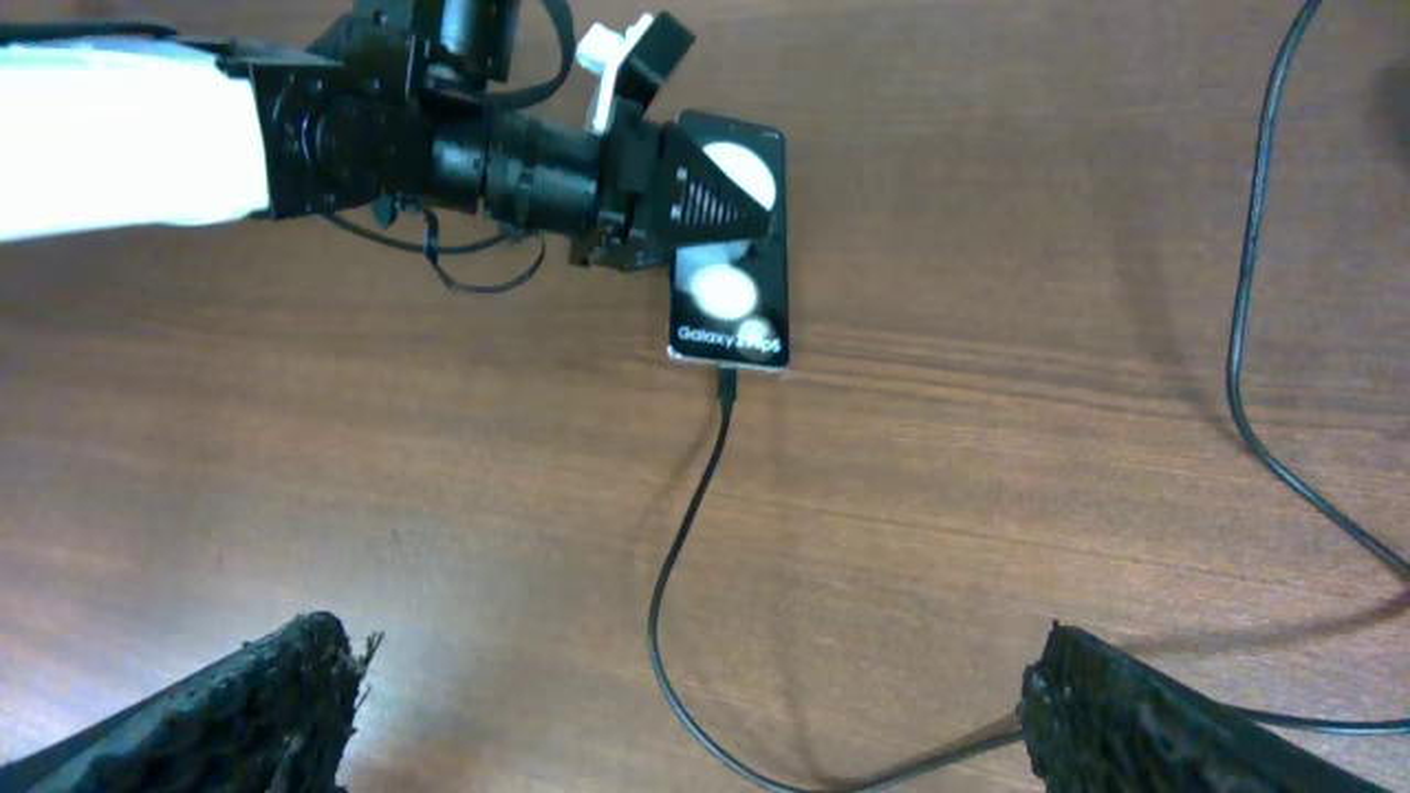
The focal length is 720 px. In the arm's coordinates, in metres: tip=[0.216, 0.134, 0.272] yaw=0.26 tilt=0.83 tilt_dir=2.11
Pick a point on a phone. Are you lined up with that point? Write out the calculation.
Phone: pixel (728, 274)
Where the gripper would land if it went straight down: (869, 661)
Offset right in the image ≈ -0.065 m
Offset up in the image ≈ 0.216 m
Image right, in the arm's axes = (cos(yaw), sin(yaw)) = (cos(0.26), sin(0.26)) = (0.966, 0.257)
Image up, in the arm's axes = (-sin(yaw), cos(yaw)) = (-0.257, 0.966)
Move = offset right × image right + offset up × image up = -0.065 × (0.966, 0.257) + 0.216 × (-0.257, 0.966) = (-0.118, 0.192) m
Target = tip + move = (0.216, 0.134) + (-0.118, 0.192) = (0.098, 0.326) m
Distance to move = √((-0.118)² + 0.192²) = 0.225 m
Lined up (within 0.02 m)? 0.225 ≥ 0.02, so no
